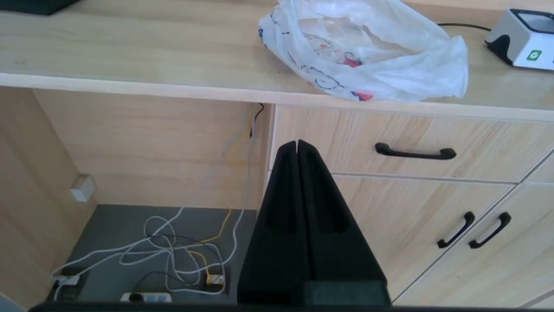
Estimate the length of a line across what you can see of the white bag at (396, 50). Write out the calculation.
Physical size: about 23.6 cm
Edges: (271, 50), (467, 50)
Size in the image = 467 - 271 = 196 px
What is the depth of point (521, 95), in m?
0.421
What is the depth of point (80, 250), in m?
1.104
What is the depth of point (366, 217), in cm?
56.0
